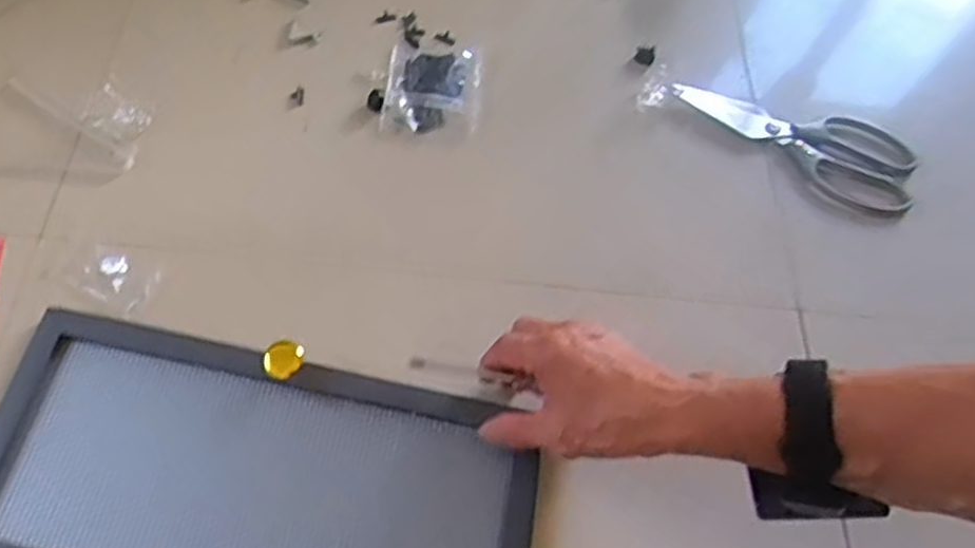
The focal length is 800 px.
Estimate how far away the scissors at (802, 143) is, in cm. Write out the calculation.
Edges: (666, 89), (905, 183)
Real size across the view ≈ 22.4 cm
Size in the image = √((905 - 666)² + (183 - 89)²) = 257 px
Distance = focal length × real size / size in the image = 800 × 22.4 / 257 = 69.7 cm
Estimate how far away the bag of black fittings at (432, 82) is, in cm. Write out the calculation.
Edges: (384, 88), (479, 88)
Real size across the view ≈ 8.6 cm
Size in the image = 479 - 384 = 95 px
Distance = focal length × real size / size in the image = 800 × 8.6 / 95 = 72.4 cm
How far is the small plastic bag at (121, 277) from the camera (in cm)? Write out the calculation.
Edges: (76, 258), (152, 298)
Real size across the view ≈ 6.6 cm
Size in the image = √((152 - 76)² + (298 - 258)²) = 86 px
Distance = focal length × real size / size in the image = 800 × 6.6 / 86 = 61.4 cm
